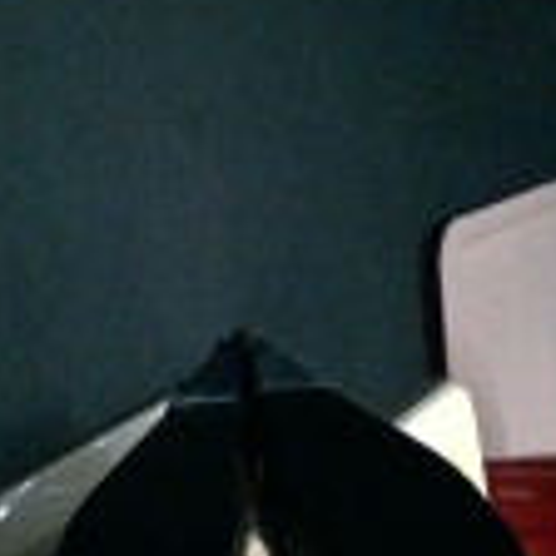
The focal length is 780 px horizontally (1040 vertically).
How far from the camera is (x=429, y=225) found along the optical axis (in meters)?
0.357

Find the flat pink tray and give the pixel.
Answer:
(548,305)

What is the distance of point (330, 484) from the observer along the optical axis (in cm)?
9.2

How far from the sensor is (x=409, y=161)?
354 mm

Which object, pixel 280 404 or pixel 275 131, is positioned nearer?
pixel 280 404

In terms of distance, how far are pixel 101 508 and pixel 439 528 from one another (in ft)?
0.123

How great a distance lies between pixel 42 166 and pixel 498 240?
24.1 cm

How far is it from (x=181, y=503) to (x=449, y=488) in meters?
0.030

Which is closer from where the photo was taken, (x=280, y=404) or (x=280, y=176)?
(x=280, y=404)

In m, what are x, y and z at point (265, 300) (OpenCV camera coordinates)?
(-0.005, 0.006, 0.288)

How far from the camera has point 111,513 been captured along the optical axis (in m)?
0.087

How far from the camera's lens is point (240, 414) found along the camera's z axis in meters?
0.119

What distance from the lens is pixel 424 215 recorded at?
0.355m

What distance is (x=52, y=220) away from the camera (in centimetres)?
23.9

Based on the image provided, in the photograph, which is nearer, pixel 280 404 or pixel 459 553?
pixel 459 553

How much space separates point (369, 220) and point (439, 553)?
0.257m

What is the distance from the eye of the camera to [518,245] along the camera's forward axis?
1.325 feet

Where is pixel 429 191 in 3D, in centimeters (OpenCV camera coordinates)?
(6.8, -3.0, 35.8)
